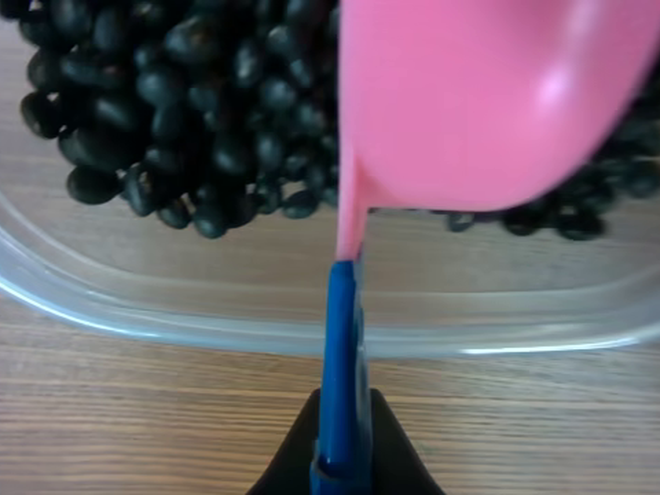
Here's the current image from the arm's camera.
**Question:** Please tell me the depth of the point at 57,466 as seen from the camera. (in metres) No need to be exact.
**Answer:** 0.24 metres

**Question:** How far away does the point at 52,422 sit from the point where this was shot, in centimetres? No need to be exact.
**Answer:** 22 centimetres

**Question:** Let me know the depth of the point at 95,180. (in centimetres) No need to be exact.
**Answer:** 10 centimetres

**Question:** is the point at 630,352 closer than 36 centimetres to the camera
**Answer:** yes

